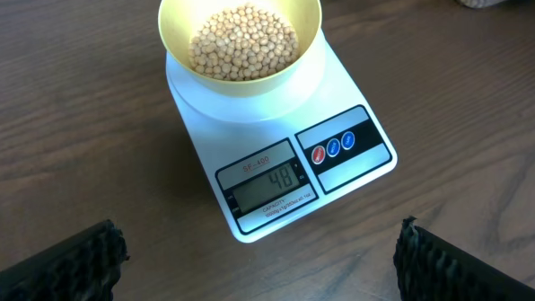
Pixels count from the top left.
left or right from the fingertips to the white scale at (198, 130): Left
the white scale forward distance from tips along the approach axis: 0.151 metres
